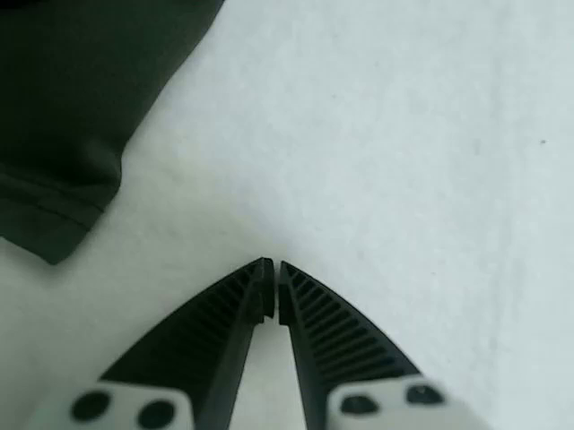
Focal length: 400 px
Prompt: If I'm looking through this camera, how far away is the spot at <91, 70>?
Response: Approximately 0.125 m.

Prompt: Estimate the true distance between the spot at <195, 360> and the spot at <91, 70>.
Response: Approximately 0.094 m.

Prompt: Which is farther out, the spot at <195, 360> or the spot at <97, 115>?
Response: The spot at <97, 115>.

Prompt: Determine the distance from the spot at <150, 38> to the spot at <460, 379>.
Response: Approximately 0.166 m.

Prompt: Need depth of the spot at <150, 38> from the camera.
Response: Approximately 0.127 m.

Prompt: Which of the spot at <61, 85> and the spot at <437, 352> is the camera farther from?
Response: The spot at <437, 352>.

